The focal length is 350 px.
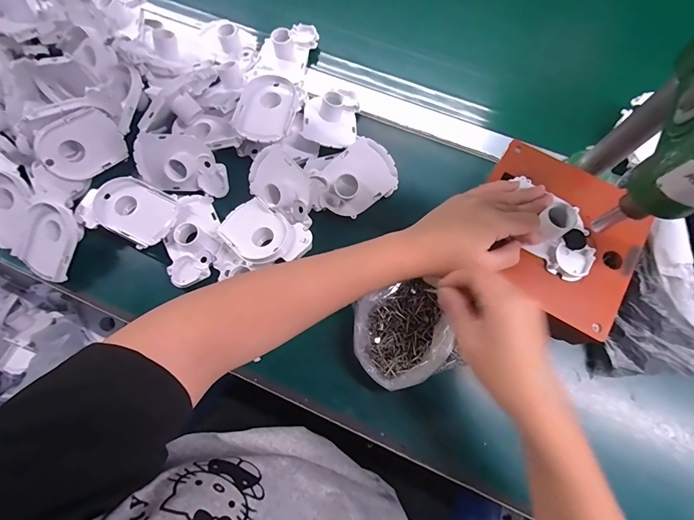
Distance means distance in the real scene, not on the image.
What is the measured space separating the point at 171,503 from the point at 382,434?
194 millimetres

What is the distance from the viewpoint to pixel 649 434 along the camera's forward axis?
0.345 meters

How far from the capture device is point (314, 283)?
29.8cm

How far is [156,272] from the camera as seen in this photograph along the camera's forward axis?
0.424 meters

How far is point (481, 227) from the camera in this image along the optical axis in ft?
0.949

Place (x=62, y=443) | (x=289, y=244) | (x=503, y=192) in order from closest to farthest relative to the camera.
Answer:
1. (x=62, y=443)
2. (x=503, y=192)
3. (x=289, y=244)

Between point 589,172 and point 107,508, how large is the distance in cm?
47.8

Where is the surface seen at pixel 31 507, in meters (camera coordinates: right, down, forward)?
(-0.151, 0.119, 0.169)

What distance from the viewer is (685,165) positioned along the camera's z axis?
19.7cm

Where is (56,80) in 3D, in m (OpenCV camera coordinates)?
(-0.351, -0.217, 0.426)

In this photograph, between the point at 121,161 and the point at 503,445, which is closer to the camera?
the point at 503,445

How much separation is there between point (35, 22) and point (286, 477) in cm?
57.3

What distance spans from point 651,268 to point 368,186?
284 mm

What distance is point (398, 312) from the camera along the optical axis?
1.161 feet

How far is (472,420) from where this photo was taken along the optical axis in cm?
34.9

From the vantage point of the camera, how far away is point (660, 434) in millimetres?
344

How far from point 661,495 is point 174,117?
639mm

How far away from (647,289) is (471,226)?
7.51 inches

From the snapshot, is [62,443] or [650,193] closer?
[62,443]

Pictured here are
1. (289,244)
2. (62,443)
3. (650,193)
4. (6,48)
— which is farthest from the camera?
(6,48)

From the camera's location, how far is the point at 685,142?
19.9 cm

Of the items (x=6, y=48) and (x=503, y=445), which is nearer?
(x=503, y=445)

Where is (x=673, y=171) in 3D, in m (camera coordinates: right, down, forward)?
(0.190, -0.051, 0.205)
